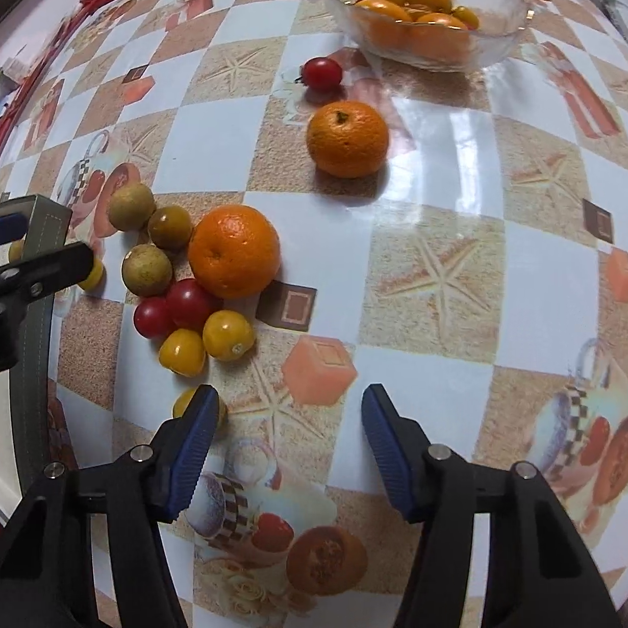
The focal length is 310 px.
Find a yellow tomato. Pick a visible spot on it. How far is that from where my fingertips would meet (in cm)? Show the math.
Where the fingertips would meet: pixel (292, 399), depth ≈ 12.9 cm
Yellow tomato: pixel (227, 331), depth ≈ 12.4 cm
Forward = object depth − fingertip depth = 12.4 − 12.9 = -0.5 cm
Right of the fingertips ≈ -2.6 cm
Down from the fingertips ≈ -2.9 cm
Straight-line distance = √(forward² + right² + down²) = √((-0.5)² + (-2.6)² + (-2.9)²) = 3.9 cm
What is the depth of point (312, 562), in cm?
12.3
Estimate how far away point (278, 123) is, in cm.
14.7
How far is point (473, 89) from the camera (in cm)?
12.1
